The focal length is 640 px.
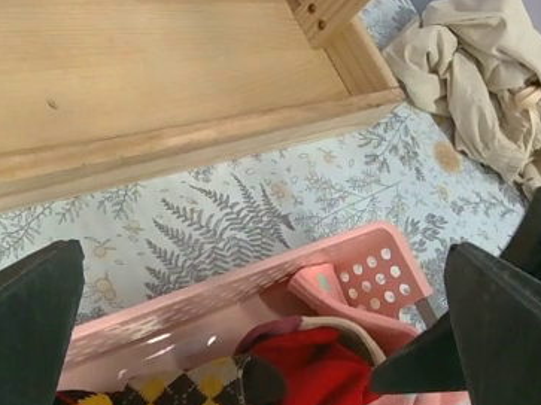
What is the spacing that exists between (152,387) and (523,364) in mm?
284

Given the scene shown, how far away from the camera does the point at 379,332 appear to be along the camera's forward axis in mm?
454

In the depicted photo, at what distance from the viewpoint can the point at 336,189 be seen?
59.2cm

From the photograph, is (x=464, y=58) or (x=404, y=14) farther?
(x=404, y=14)

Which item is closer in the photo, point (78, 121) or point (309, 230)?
point (78, 121)

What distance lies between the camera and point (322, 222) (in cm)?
56.4

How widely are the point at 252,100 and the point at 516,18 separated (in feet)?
1.107

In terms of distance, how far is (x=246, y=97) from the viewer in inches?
22.51

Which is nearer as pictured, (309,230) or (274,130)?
(274,130)

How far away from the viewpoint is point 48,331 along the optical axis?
0.128 meters

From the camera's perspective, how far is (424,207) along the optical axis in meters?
0.654

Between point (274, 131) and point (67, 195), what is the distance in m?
0.173

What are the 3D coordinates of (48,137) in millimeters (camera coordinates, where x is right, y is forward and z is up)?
(-155, 445, 45)

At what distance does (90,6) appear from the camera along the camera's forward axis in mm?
518

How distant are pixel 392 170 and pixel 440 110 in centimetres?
13.1

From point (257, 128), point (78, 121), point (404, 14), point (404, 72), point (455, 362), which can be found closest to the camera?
point (455, 362)

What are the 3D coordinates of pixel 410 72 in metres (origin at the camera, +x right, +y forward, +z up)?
(0.153, 0.693, 0.143)

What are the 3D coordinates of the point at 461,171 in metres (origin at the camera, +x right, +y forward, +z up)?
(0.215, 0.720, 0.035)

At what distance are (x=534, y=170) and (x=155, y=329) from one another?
0.556 metres

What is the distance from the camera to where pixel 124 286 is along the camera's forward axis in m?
0.436

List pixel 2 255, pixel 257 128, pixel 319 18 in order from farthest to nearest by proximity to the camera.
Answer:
1. pixel 319 18
2. pixel 257 128
3. pixel 2 255

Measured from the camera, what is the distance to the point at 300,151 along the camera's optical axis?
590 millimetres

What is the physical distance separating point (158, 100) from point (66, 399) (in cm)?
25.6
